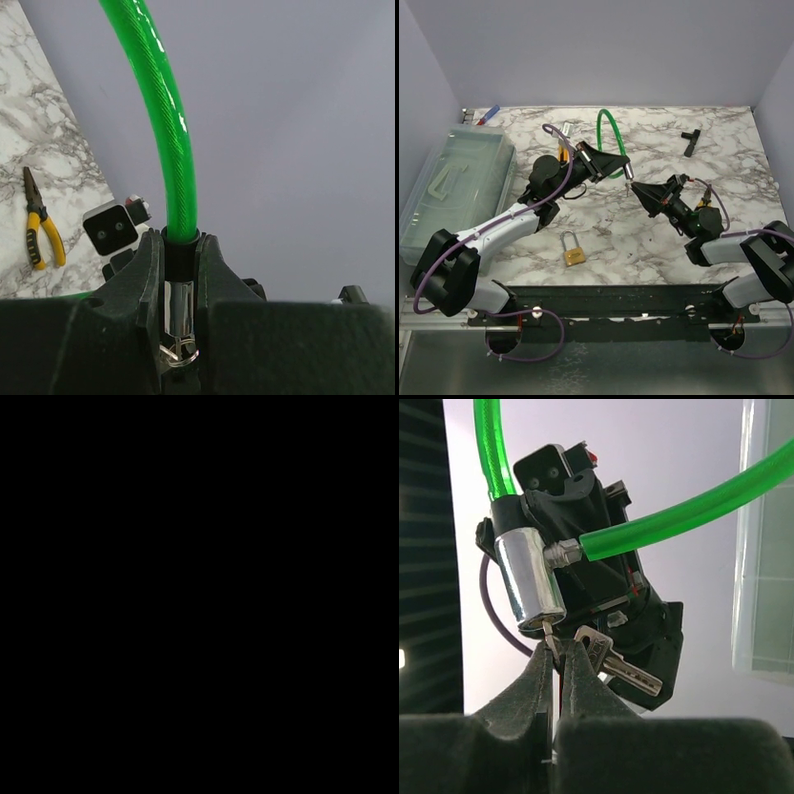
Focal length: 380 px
**dist the cylinder @ [527, 579] to the key @ [550, 639]?
A) 0.7 cm B) 2.5 cm C) 1.4 cm D) 0.4 cm**
B

**dist the point at [488, 664] to the point at [460, 400]?
A) 68.6 cm B) 35.4 cm**
A

**dist the point at [722, 791] to the point at [420, 410]?
A) 135.5 cm B) 223.8 cm C) 369.5 cm**
C

